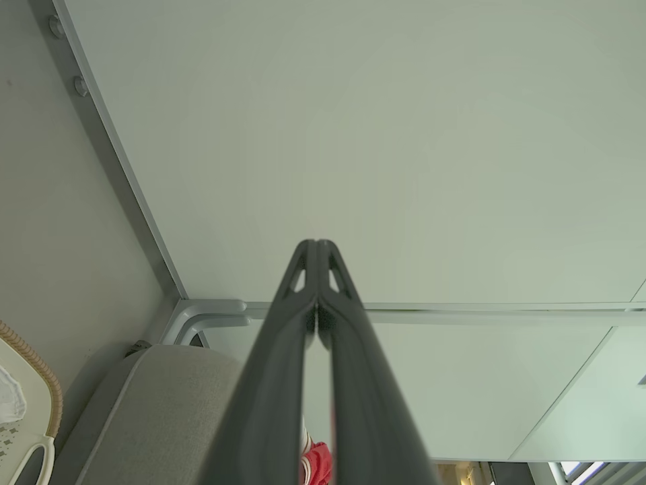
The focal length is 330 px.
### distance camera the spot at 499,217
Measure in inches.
27.6 in.

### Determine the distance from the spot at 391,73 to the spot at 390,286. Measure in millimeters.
About 485 mm apart.

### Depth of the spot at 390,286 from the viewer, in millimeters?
That's 836 mm.

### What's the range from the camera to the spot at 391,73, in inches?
Close to 22.2 in.

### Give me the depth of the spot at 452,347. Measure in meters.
About 0.942 m from the camera.

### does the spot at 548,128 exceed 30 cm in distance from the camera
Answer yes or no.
yes

